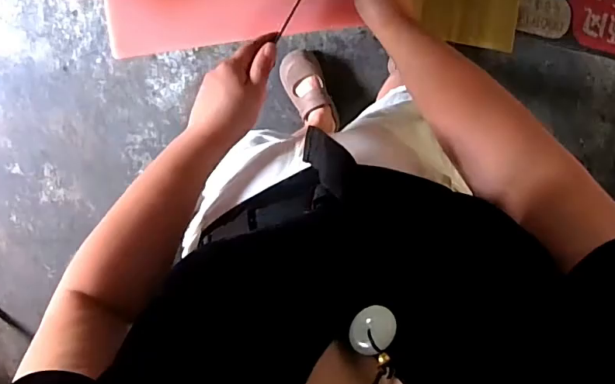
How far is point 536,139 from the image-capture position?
34.0 centimetres

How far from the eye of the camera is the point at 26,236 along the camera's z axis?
137.2 centimetres

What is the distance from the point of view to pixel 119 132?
1274 millimetres

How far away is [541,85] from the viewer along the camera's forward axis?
1.24m

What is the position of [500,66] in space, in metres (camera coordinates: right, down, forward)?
(0.531, -0.322, 1.192)

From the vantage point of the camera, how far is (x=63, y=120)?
1.26m

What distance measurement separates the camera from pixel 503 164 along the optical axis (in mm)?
352

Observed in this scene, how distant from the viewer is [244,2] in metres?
0.52

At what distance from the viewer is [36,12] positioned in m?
1.15

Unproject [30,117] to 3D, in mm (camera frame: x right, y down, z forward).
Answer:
(-831, -194, 1251)

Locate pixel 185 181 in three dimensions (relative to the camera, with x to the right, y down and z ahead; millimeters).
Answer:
(-105, -8, 404)

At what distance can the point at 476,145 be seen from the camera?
1.205 feet
